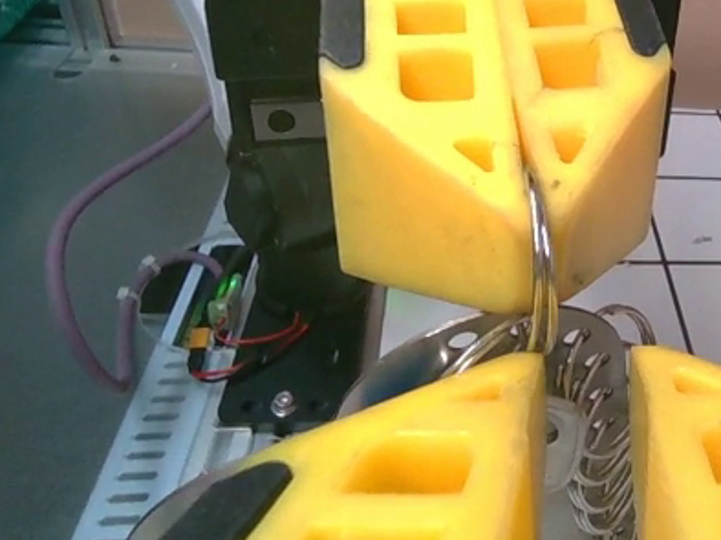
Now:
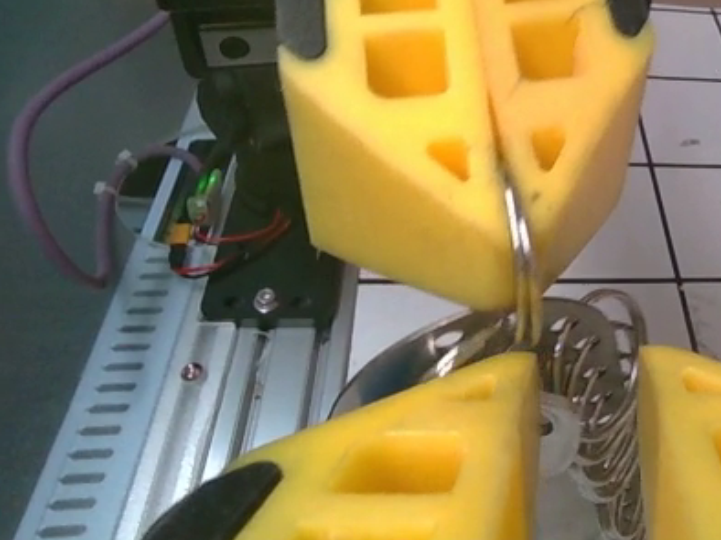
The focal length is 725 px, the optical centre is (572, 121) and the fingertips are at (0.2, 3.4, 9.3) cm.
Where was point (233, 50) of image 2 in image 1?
[280, 123]
